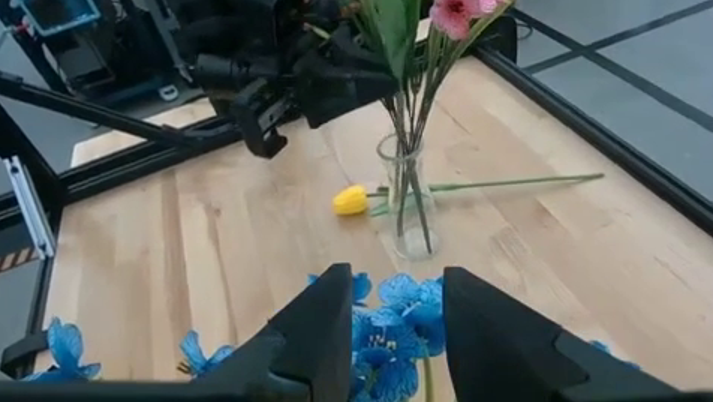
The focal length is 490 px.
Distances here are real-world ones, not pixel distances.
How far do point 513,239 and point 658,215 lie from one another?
0.156 meters

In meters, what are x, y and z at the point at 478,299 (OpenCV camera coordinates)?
(0.022, 0.017, 0.085)

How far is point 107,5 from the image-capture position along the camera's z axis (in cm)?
241.8

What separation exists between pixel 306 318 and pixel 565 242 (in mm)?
501

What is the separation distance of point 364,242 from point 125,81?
104.49 inches

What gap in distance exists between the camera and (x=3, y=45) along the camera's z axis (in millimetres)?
3868

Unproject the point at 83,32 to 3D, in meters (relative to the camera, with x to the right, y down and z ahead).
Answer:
(-1.408, -0.868, 2.443)

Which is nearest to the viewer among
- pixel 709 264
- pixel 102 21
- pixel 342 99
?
pixel 342 99

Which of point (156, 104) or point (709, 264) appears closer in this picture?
point (709, 264)

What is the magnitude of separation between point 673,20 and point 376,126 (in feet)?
7.725

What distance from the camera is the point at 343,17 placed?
0.400 m

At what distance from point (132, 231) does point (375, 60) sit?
46.8 cm

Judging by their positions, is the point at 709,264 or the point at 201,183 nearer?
the point at 709,264

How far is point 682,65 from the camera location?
2074 millimetres

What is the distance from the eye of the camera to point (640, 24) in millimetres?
2379

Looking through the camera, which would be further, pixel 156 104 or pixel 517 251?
pixel 156 104

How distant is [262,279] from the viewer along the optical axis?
0.563m

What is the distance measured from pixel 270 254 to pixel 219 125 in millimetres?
314

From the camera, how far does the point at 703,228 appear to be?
49.3cm

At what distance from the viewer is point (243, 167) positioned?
0.733 metres

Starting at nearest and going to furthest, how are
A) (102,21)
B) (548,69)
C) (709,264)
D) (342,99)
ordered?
(342,99)
(709,264)
(548,69)
(102,21)

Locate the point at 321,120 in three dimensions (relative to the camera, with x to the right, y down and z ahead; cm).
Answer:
(-2.9, -6.7, 39.9)

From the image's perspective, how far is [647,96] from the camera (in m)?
1.972
